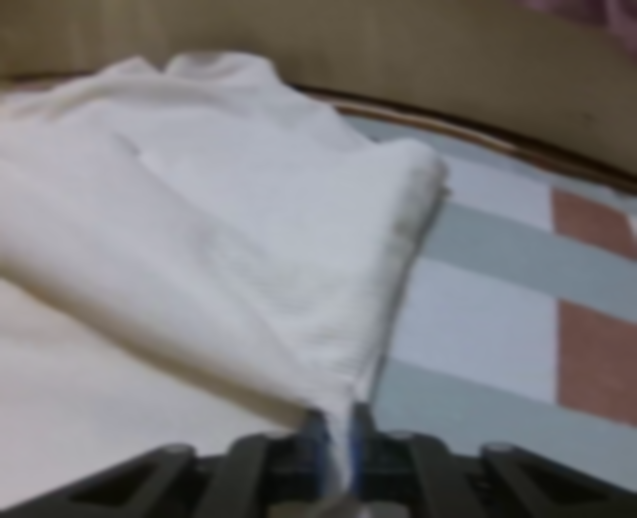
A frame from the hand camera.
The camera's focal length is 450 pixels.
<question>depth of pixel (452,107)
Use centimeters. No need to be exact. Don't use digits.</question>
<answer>forty centimetres</answer>
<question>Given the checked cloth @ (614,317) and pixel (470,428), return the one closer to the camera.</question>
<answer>pixel (470,428)</answer>
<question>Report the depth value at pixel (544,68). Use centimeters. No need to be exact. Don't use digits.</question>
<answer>thirty-five centimetres</answer>
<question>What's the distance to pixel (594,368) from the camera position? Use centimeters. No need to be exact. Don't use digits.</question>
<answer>twenty-one centimetres</answer>
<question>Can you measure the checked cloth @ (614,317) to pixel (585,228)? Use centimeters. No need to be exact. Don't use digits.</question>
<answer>nine centimetres</answer>
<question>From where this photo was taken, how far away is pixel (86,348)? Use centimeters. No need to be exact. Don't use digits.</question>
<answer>seventeen centimetres</answer>
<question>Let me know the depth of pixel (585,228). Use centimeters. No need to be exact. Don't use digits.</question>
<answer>thirty-one centimetres</answer>
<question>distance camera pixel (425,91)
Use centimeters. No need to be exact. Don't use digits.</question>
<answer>forty centimetres</answer>
